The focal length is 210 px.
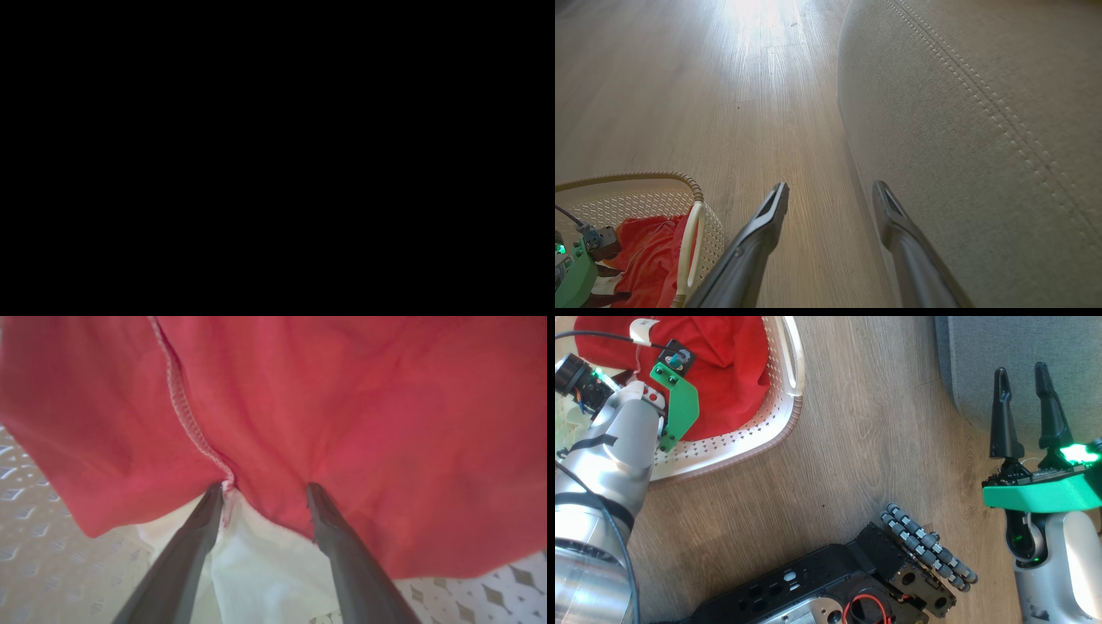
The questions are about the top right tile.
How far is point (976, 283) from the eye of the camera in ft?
0.45

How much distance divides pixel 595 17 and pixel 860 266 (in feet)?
5.54

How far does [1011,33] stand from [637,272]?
1.831 feet

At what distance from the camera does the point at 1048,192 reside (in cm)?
10.5

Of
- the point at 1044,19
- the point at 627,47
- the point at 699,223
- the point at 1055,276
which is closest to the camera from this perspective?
the point at 1055,276

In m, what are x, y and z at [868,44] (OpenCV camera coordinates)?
(0.050, -0.136, 0.262)

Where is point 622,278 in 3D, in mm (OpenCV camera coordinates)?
(-336, 205, 328)

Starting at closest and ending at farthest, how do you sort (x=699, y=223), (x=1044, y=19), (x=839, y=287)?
(x=1044, y=19) → (x=699, y=223) → (x=839, y=287)

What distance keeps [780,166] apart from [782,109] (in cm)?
19.0

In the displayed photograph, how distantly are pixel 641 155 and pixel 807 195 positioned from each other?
430mm

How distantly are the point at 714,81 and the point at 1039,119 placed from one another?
77.6 cm

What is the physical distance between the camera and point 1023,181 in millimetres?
115

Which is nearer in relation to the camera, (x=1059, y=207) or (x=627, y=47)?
(x=1059, y=207)

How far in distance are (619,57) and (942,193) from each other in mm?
1157

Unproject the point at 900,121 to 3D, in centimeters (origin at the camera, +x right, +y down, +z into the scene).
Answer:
(7.3, -3.2, 21.0)

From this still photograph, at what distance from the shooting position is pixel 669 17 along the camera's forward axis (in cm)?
97.4

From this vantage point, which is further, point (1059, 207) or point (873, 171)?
point (873, 171)

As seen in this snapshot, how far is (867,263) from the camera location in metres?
0.37

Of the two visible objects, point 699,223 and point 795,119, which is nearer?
point 699,223

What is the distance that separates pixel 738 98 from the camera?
62.5cm

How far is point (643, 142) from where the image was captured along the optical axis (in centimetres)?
53.6

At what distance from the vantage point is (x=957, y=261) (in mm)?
150

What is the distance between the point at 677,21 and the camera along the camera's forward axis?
0.95 m
